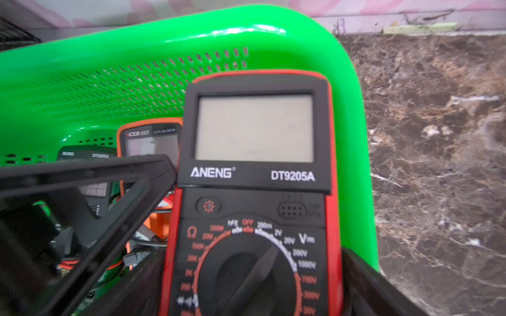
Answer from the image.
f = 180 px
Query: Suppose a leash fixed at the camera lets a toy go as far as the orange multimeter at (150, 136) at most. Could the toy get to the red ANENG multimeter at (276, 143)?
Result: yes
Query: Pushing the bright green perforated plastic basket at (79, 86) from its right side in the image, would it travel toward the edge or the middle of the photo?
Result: the edge
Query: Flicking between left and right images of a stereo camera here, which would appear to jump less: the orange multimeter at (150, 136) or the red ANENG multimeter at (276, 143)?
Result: the orange multimeter
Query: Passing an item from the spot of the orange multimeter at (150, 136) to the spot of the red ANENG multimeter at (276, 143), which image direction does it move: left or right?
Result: right
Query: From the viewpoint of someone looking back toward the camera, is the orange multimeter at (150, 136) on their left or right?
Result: right
